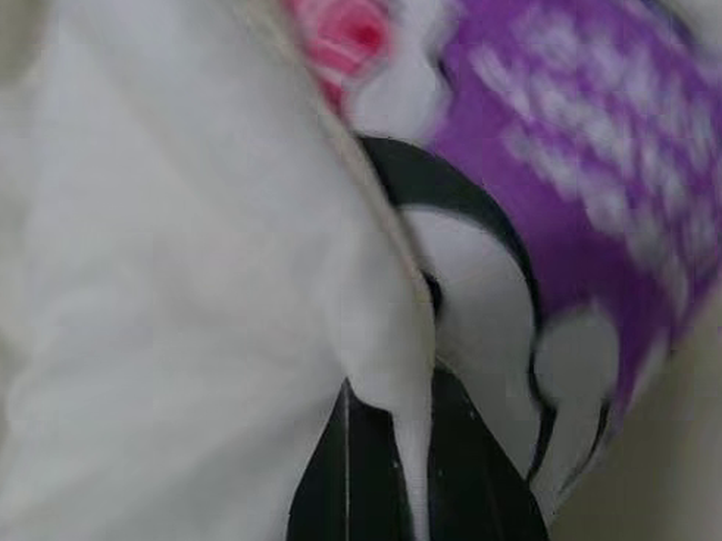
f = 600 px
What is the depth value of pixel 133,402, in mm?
I'd estimate 106 mm.
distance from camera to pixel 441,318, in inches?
The depth is 4.0 in.
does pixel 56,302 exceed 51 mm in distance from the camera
yes
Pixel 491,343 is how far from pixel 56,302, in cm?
They're about 8.6 cm apart.
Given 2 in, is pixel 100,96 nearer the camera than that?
no
